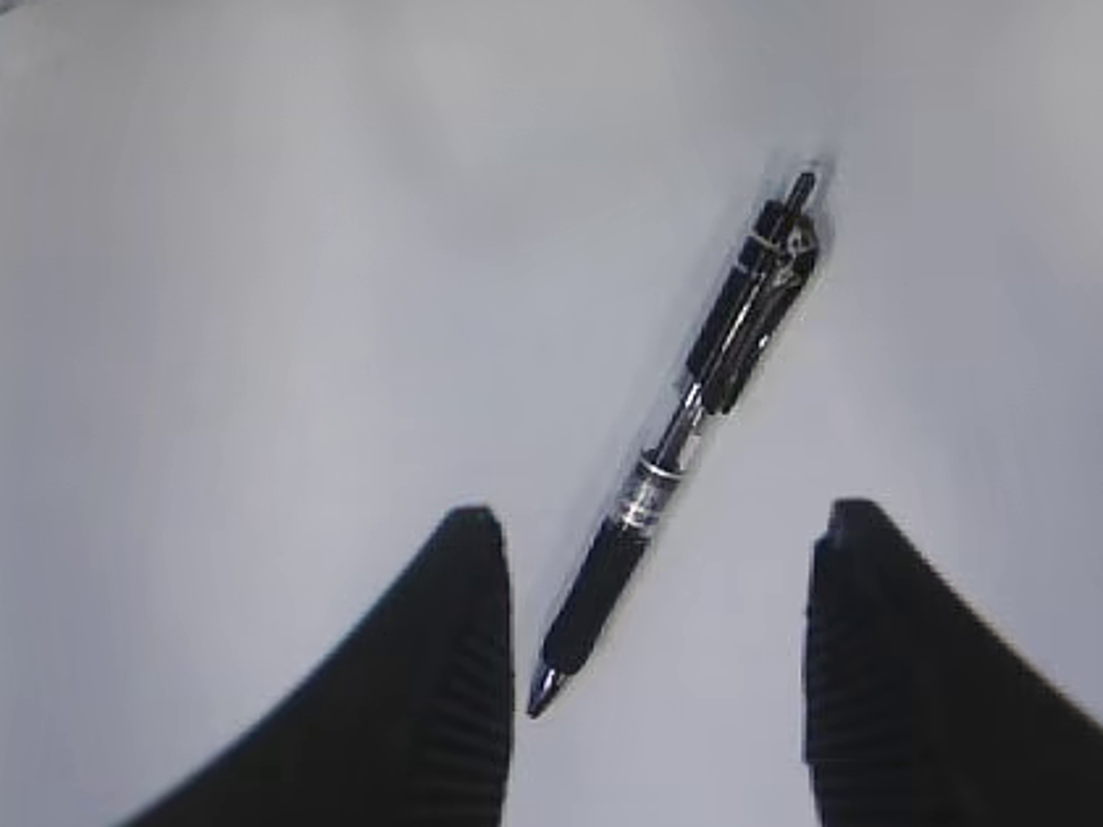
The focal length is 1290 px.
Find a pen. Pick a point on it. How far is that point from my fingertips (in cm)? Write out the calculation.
Where the fingertips would meet: at (652, 540), depth ≈ 12.1 cm
Pen: at (702, 416), depth ≈ 29.3 cm
Ahead = object depth - fingertip depth = 29.3 - 12.1 = 17.2 cm
Right of the fingertips ≈ 1.0 cm
Down from the fingertips ≈ 0.8 cm
Distance = √(ahead² + right² + down²) = √(17.2² + 1.0² + 0.8²) = 17.2 cm
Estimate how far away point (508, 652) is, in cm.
11.5
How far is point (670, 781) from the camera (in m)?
0.31
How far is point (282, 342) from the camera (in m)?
0.33
